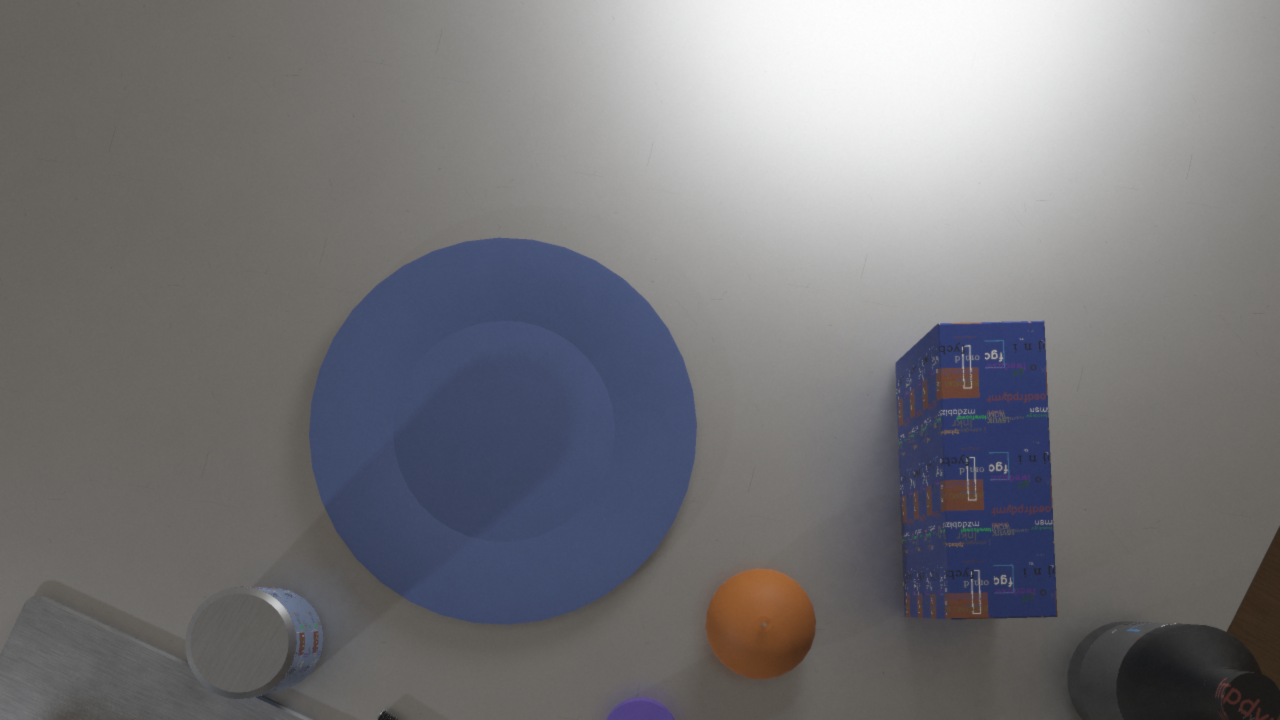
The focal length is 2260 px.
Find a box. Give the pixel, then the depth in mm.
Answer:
[976, 473], 1251 mm

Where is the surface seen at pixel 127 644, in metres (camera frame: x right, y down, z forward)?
(-0.327, 0.182, 1.441)

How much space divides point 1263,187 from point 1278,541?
883 mm

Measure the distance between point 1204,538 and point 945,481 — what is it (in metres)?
0.290

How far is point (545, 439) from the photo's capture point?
1.462m

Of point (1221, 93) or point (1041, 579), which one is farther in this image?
point (1221, 93)

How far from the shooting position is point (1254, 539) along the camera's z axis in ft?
4.788

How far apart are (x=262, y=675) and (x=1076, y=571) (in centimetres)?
52.2

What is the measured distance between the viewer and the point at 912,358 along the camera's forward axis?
1379 millimetres

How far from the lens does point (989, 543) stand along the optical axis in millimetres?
1247

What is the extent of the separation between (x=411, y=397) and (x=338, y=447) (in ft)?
0.187

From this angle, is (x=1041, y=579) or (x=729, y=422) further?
(x=729, y=422)

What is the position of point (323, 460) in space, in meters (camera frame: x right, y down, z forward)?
(-0.203, 0.065, 1.451)

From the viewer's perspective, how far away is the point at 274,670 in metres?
1.330

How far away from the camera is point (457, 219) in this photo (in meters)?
1.482

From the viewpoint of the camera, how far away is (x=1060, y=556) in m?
1.458

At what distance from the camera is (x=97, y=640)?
1.441 m
